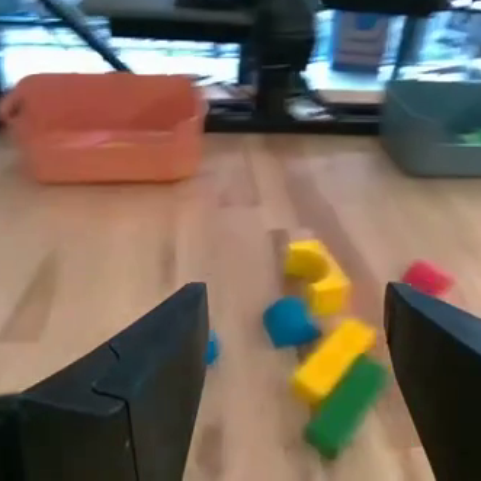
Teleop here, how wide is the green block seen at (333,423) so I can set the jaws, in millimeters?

Somewhere near 23 mm.

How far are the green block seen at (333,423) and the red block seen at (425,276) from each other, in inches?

The distance is about 6.6 in.

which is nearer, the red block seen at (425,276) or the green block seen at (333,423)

The nearer one is the green block.

